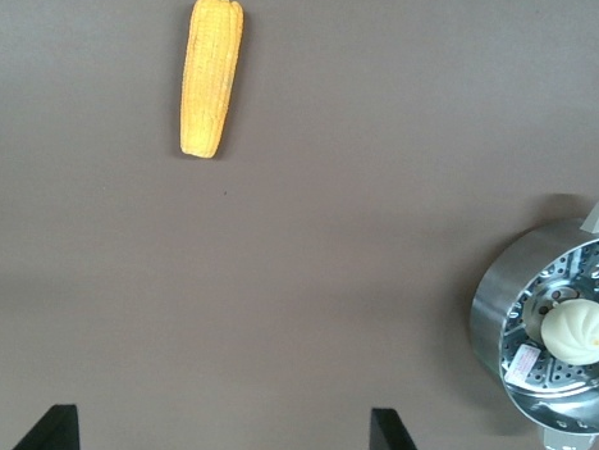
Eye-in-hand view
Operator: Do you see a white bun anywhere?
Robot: Yes
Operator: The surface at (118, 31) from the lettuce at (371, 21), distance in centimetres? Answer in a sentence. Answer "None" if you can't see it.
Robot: None
